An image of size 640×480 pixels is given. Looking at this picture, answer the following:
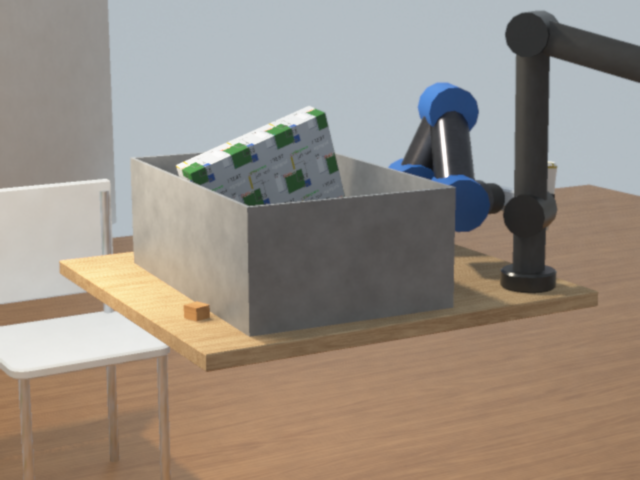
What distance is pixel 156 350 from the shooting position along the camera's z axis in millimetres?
3454

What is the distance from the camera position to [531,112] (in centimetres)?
238.9

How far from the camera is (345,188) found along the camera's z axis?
2667mm

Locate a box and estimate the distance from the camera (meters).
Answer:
(272, 163), 2.470 meters

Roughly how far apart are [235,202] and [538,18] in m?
0.651

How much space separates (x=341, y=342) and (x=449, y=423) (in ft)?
6.804

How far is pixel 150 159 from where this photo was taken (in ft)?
8.737

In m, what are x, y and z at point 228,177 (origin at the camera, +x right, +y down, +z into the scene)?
(-0.171, -0.116, 2.428)

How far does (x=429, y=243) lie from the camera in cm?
229.6

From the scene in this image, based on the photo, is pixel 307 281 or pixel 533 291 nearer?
pixel 307 281

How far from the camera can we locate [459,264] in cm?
267.1

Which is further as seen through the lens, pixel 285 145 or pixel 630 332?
pixel 630 332

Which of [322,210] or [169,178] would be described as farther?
[169,178]

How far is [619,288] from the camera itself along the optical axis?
5870 mm

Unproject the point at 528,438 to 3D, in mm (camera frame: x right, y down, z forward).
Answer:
(650, 619, 4060)

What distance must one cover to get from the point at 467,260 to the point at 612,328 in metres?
2.704

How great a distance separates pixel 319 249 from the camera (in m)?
2.199

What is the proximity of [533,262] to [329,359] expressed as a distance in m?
2.473
